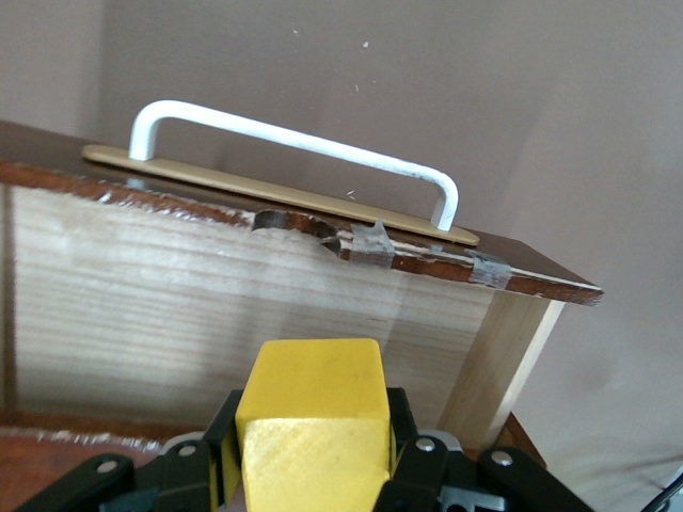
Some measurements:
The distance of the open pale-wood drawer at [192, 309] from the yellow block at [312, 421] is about 16.4cm.
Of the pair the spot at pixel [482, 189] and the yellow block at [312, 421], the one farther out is the spot at pixel [482, 189].
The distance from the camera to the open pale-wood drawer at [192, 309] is 25.5cm.
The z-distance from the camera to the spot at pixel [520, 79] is 34.6cm.
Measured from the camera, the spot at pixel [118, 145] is 32.3cm away.
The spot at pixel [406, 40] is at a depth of 32.2cm.
